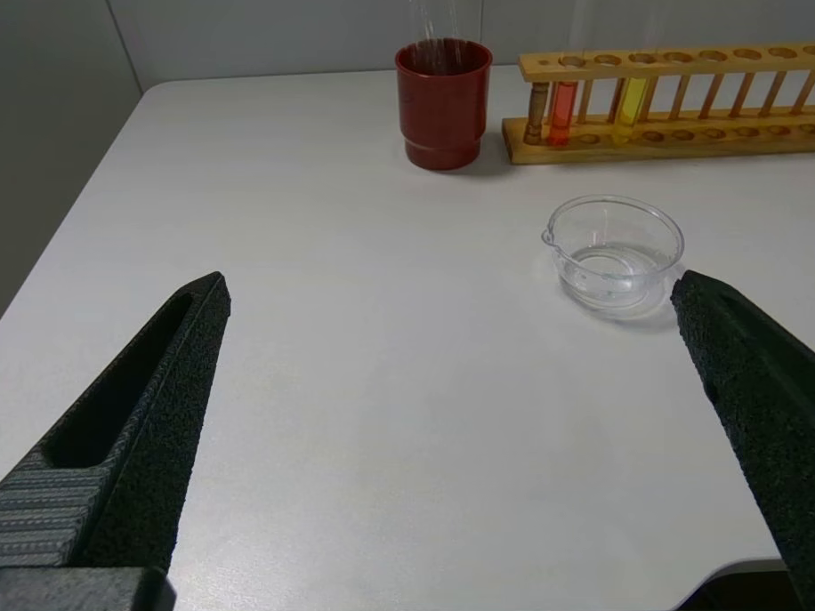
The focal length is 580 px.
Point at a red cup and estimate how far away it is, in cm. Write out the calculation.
Location: (437, 132)
Edges: (443, 38), (443, 169)
Apparent size = 169 − 38 = 131 px
Real size ≈ 11.3 cm
Depth = focal length × real size / apparent size = 580 × 11.3 / 131 = 50.0 cm
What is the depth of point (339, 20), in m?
0.64
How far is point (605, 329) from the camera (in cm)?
37.3
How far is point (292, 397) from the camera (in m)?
0.35
